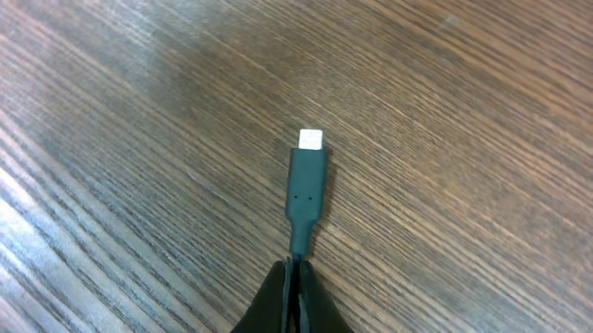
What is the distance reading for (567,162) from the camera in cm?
10.4

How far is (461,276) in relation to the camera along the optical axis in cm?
9.9

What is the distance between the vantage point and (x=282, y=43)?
117 millimetres

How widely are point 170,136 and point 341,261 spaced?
0.077 metres

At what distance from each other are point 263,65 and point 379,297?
0.305 ft

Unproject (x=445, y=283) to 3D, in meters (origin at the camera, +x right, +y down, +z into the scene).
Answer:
(0.050, 0.039, 0.098)

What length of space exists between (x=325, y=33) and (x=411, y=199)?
0.233 ft

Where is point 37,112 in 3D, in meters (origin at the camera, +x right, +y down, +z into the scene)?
(-0.100, -0.021, 0.116)

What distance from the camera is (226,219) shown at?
0.105 metres

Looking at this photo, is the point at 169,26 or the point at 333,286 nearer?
the point at 333,286

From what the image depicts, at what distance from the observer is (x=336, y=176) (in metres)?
0.107

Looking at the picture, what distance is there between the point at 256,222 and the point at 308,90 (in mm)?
52

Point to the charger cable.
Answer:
(298, 244)

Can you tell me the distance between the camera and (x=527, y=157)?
0.345 feet

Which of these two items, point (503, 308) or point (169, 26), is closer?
point (503, 308)

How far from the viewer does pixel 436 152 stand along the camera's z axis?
4.20 inches

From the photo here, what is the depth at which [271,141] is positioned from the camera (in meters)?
0.110
